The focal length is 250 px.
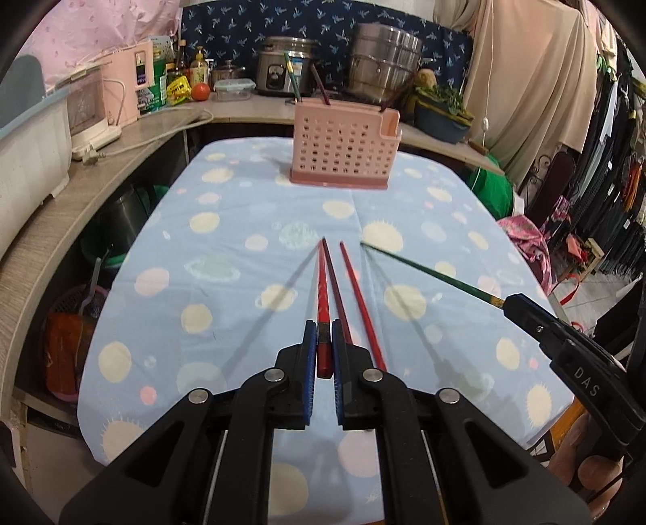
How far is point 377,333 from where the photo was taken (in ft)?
0.813

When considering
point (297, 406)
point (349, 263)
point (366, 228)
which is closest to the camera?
point (297, 406)

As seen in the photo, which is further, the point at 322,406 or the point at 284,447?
the point at 322,406

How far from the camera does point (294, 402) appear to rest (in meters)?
0.065

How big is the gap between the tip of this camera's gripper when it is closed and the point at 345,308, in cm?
13.6

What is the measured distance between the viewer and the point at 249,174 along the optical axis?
431 millimetres

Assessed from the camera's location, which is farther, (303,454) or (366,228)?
(366,228)

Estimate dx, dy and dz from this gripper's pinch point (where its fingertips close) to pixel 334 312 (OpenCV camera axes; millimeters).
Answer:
(11, 19, 128)

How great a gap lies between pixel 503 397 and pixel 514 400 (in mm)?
22

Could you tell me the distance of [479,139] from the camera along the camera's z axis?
2.862ft

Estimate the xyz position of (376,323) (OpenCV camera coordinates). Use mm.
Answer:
(57, 66, 256)

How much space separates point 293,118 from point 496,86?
3.531 feet

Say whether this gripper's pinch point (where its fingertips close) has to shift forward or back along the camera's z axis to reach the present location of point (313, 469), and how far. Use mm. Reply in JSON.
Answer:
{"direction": "forward", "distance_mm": 19}

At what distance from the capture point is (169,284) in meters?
0.248

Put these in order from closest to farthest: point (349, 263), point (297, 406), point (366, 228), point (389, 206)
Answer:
point (297, 406) → point (349, 263) → point (366, 228) → point (389, 206)

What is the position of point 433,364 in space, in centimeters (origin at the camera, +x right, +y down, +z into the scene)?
(11.5, 10.8, 22.9)

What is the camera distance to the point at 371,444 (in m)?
0.169

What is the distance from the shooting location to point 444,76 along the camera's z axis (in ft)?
2.777

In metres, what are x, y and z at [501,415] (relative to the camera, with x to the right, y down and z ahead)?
(0.198, 0.171, 0.184)

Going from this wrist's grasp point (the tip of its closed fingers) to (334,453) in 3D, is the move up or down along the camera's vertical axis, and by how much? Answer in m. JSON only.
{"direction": "down", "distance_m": 0.125}

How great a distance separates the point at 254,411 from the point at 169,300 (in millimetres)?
235

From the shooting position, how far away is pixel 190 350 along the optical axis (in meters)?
0.204

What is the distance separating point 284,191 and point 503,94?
1.295 metres

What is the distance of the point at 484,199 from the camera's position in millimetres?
894

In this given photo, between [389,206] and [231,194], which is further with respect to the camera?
[389,206]

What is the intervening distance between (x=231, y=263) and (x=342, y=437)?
0.223m

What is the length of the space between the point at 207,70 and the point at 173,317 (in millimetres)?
1100
